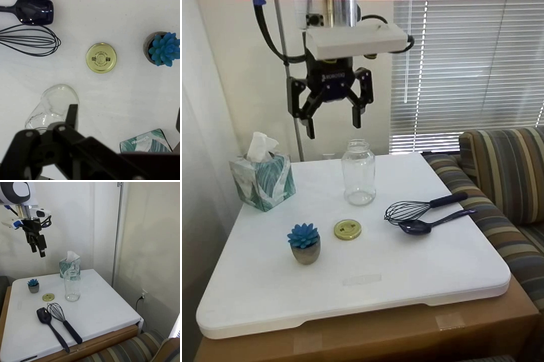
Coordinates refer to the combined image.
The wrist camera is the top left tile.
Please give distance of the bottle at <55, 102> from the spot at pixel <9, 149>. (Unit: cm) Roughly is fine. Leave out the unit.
33
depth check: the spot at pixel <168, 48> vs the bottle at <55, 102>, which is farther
bottle at <55, 102>
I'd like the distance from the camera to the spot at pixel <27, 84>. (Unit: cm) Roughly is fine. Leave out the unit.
44
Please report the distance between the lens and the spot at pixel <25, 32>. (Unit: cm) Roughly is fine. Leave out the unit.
39
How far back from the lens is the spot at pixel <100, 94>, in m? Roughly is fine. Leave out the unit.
0.45
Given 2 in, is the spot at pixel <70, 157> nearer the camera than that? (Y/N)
N
